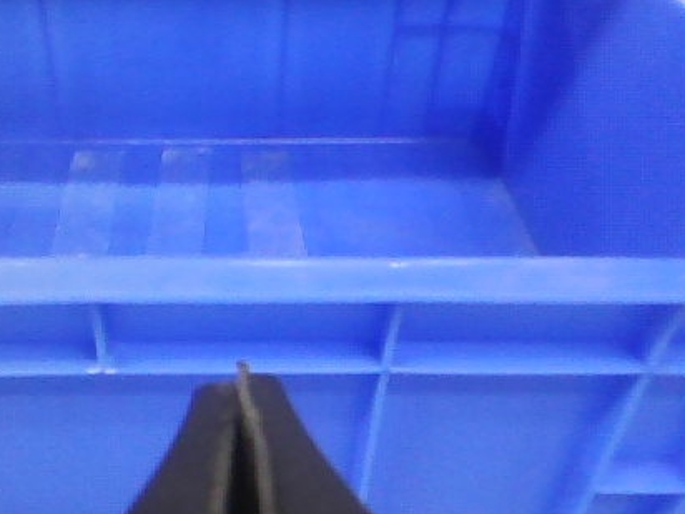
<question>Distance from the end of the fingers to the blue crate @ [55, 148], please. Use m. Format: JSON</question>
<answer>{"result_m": 0.395}</answer>
